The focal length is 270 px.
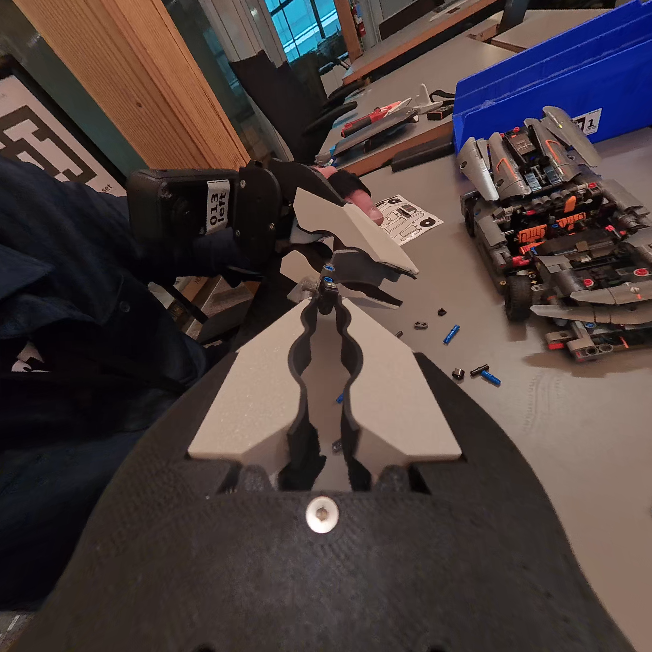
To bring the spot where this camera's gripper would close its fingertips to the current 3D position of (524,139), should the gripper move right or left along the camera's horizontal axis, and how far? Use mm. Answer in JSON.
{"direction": "right", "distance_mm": 219}

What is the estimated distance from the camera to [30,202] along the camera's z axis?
28.6 centimetres

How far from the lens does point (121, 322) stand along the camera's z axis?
0.321 m

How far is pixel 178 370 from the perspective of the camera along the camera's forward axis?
37.1 cm

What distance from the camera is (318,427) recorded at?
0.935 ft

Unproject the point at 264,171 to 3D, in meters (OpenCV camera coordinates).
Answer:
(-0.045, -0.113, 0.200)

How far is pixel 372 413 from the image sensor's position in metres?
0.073

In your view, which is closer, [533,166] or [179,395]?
[533,166]

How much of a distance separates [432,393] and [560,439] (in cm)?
19.1

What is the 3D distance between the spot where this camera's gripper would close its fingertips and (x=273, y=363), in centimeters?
7.1

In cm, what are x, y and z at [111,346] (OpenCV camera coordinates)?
(-24.1, 2.3, 30.8)

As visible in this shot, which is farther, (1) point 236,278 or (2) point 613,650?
(1) point 236,278

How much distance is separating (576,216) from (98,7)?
2.634ft

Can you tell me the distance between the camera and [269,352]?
0.308 feet

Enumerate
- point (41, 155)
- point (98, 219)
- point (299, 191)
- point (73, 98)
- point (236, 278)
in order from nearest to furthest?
point (299, 191) < point (98, 219) < point (236, 278) < point (41, 155) < point (73, 98)

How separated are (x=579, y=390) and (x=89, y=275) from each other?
485 mm

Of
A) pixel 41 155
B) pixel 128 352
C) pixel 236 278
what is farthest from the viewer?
pixel 41 155

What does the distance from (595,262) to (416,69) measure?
141.0 cm

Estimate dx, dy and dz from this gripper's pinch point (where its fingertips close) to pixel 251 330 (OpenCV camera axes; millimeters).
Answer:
(-115, 21, 267)

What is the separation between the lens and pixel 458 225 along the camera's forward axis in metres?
0.403

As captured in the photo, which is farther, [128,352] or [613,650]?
[128,352]

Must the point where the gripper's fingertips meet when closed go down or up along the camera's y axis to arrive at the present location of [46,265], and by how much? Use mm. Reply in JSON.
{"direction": "up", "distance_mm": 45}

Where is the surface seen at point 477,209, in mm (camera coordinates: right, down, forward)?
(182, -140, 329)

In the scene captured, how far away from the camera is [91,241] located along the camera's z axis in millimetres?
332

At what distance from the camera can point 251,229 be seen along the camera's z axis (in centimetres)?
22.7

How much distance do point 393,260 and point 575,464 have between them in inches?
7.26

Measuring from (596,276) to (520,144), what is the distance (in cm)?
17.7
